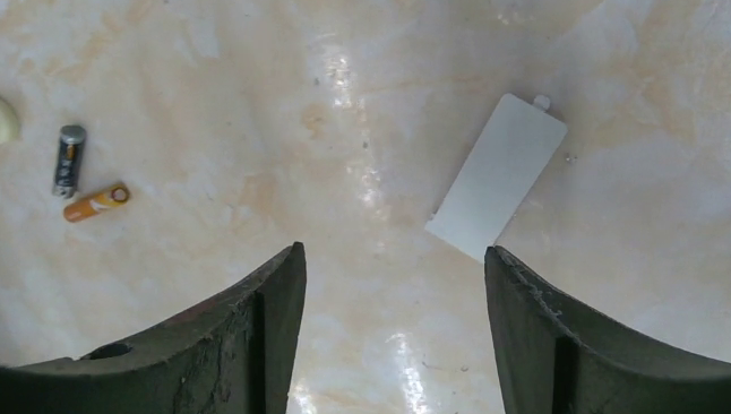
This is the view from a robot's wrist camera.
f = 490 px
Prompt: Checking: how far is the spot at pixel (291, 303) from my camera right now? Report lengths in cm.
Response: 12.9 cm

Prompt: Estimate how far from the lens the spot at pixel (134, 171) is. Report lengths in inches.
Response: 9.7 in

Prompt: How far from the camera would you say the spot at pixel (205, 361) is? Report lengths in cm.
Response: 7.6 cm

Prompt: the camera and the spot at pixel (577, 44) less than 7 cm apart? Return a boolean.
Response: false

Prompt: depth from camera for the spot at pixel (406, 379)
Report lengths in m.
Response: 0.228 m

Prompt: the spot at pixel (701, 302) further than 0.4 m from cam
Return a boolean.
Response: false

